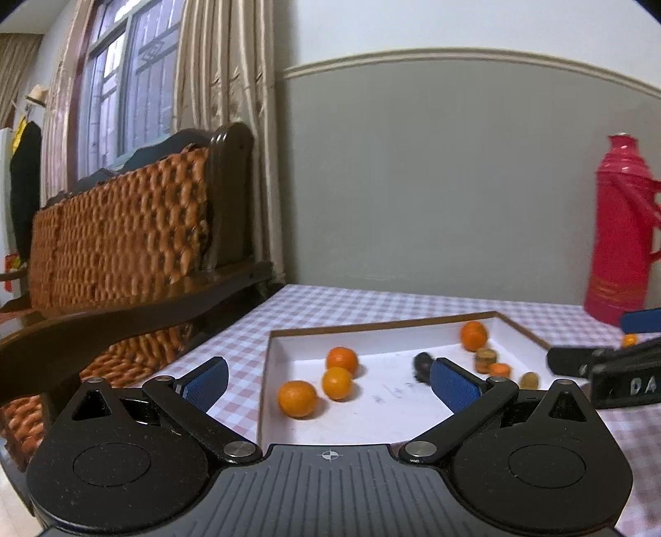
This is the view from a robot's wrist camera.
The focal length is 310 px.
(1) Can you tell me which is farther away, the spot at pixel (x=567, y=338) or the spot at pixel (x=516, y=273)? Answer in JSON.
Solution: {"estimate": "spot at pixel (x=516, y=273)"}
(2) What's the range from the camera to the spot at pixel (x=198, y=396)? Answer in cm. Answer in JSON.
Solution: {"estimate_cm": 10.2}
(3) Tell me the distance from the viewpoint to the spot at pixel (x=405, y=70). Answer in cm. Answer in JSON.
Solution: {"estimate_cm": 55.3}
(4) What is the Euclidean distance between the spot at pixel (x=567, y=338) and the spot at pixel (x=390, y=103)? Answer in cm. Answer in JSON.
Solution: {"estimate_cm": 58.6}
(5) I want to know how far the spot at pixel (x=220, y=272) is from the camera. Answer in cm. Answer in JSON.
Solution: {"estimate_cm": 59.4}
